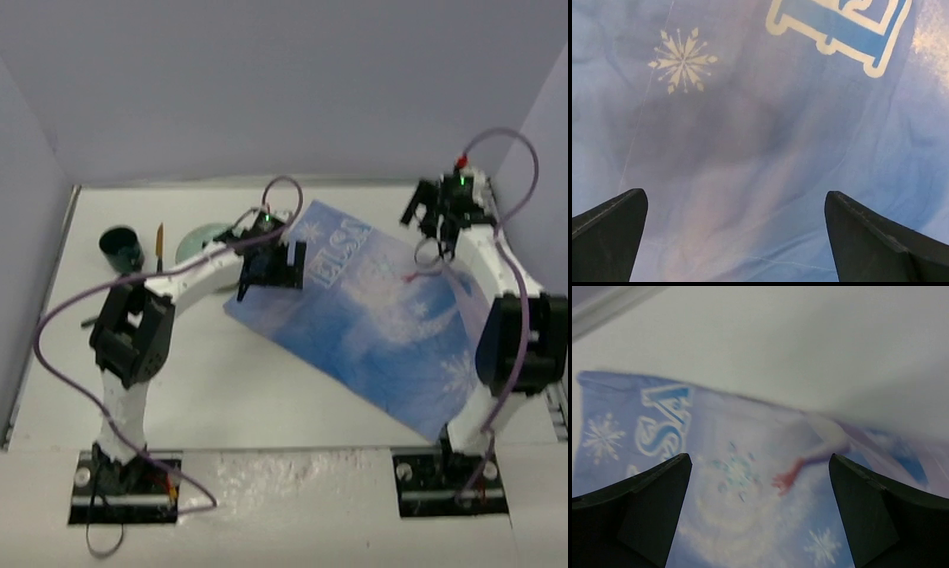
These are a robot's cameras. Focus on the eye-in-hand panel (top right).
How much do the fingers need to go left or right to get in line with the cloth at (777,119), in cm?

It's 2.3 centimeters right.

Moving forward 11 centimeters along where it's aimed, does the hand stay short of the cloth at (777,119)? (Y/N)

N

